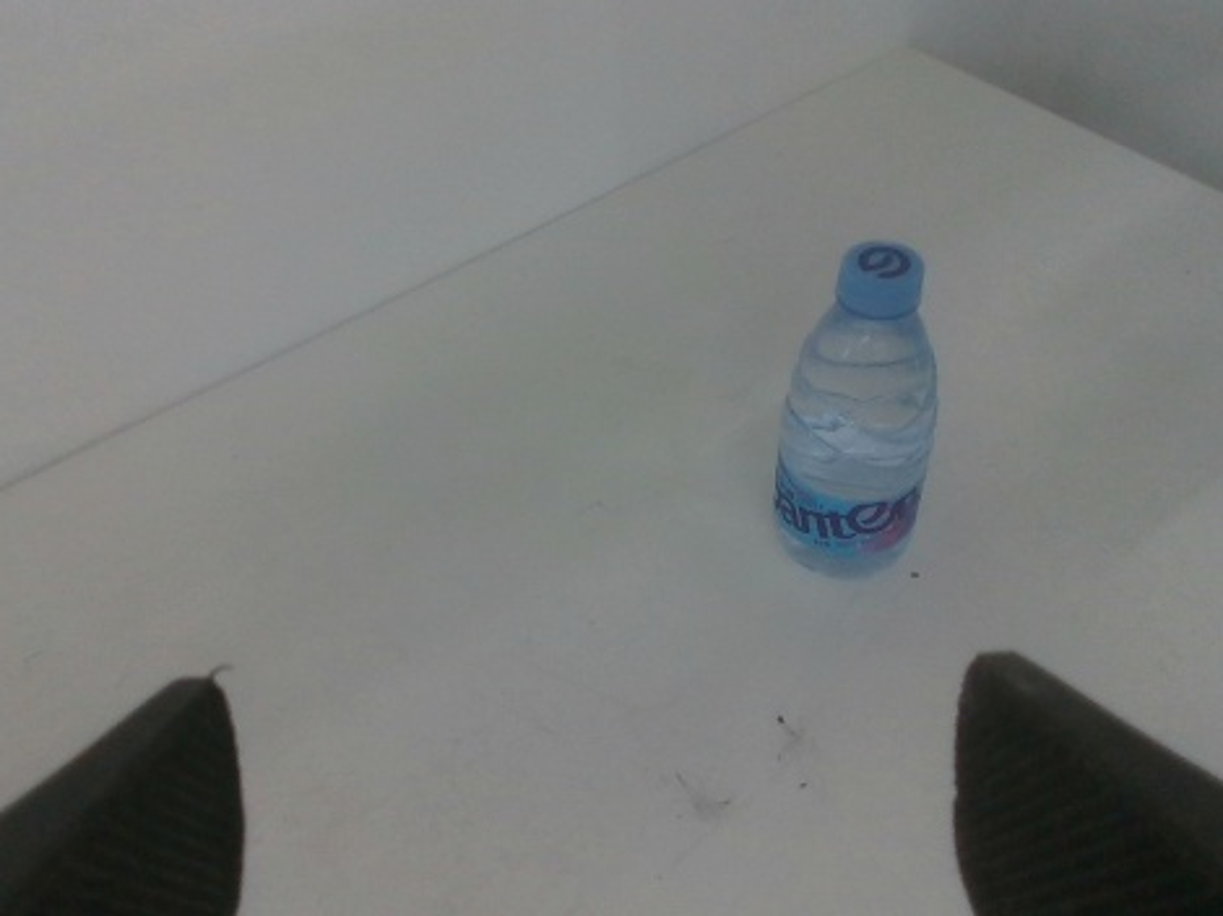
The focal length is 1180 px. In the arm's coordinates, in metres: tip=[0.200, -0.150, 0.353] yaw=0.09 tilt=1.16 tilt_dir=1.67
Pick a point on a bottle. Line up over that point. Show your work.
Bottle: at (860, 412)
Spot straight below the gripper: below the image
Offset right in the image ≈ 0.103 m
Offset up in the image ≈ 0.268 m
Image right, in the arm's axes = (cos(yaw), sin(yaw)) = (cos(0.09), sin(0.09)) = (0.996, 0.090)
Image up, in the arm's axes = (-sin(yaw), cos(yaw)) = (-0.090, 0.996)
Move = offset right × image right + offset up × image up = 0.103 × (0.996, 0.090) + 0.268 × (-0.090, 0.996) = (0.078, 0.276) m
Goal = tip + move = (0.200, -0.150) + (0.078, 0.276) = (0.278, 0.126) m
Distance to move = √(0.078² + 0.276²) = 0.287 m
Lined up before moving (within 0.02 m)? 0.287 ≥ 0.02, so no
